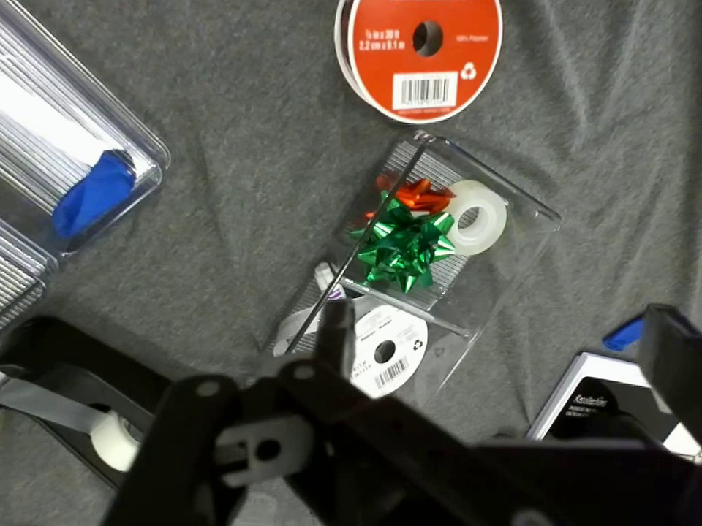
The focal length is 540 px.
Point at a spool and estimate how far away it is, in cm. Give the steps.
Pixel: (417, 48)
Edges: (338, 62), (496, 62)
Apparent span = 496 - 338 = 158 px
Physical span ≈ 9.7 cm
Depth = focal length × physical span / apparent span = 540 × 9.7 / 158 = 33.2 cm
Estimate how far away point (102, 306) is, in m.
0.356
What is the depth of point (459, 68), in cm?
32.8
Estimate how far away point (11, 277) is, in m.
0.295
